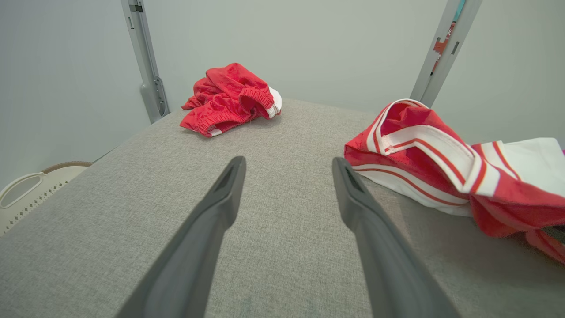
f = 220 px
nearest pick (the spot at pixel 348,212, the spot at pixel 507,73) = spot at pixel 348,212
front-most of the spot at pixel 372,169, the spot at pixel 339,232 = spot at pixel 339,232
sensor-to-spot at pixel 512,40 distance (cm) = 53.2
